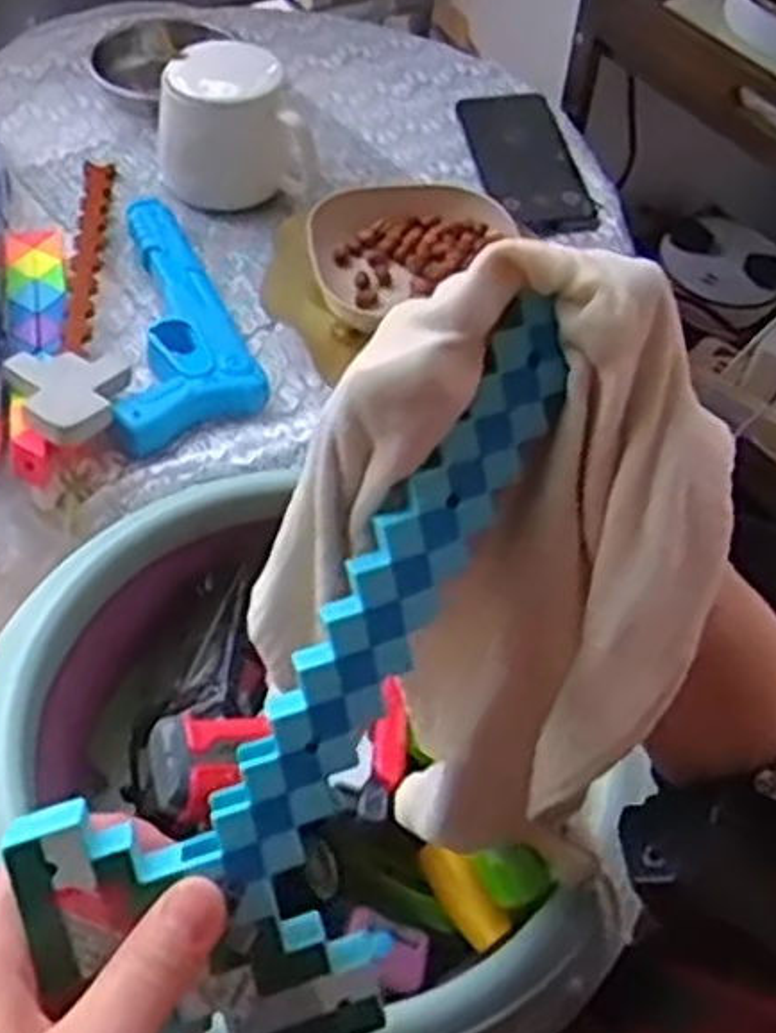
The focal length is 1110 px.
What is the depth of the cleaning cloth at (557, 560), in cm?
36.5
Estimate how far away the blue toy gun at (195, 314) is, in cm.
71.2
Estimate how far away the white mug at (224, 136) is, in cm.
80.4
